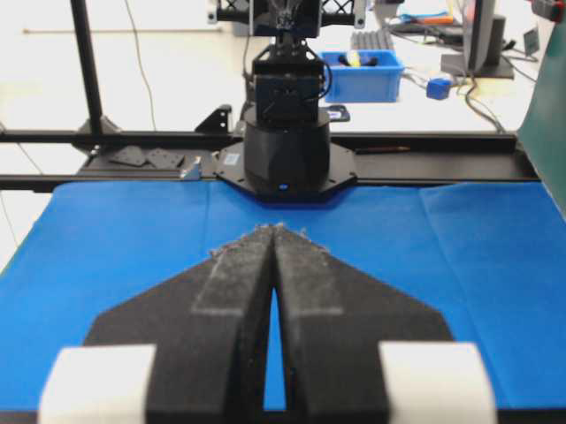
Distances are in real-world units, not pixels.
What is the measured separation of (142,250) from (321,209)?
0.229m

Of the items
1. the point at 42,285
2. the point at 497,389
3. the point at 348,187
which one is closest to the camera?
the point at 497,389

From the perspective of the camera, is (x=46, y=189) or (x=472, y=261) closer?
(x=472, y=261)

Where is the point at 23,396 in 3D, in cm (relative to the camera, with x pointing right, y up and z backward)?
(-3.4, -2.4, -7.7)

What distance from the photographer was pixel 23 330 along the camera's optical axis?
0.265 feet

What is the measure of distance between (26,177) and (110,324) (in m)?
0.829

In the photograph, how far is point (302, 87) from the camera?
2.212ft

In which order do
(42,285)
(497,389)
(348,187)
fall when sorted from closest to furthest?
(497,389)
(42,285)
(348,187)

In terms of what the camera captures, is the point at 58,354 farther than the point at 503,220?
No

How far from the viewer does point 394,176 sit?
0.836 metres

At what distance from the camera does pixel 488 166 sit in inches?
34.05

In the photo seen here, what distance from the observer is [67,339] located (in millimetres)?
79

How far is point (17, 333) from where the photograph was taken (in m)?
0.080

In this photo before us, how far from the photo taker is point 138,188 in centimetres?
79.1

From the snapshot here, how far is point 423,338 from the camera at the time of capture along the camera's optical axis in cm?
7.9

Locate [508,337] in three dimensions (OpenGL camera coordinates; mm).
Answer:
(31, -16, -79)

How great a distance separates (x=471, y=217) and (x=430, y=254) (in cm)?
10.6

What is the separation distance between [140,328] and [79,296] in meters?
0.016

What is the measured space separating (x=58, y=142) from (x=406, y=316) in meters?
0.949

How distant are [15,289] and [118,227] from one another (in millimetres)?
145

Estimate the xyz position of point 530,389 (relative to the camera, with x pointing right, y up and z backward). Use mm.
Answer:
(33, -23, -77)

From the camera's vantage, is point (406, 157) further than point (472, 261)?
Yes

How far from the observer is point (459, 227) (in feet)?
2.315
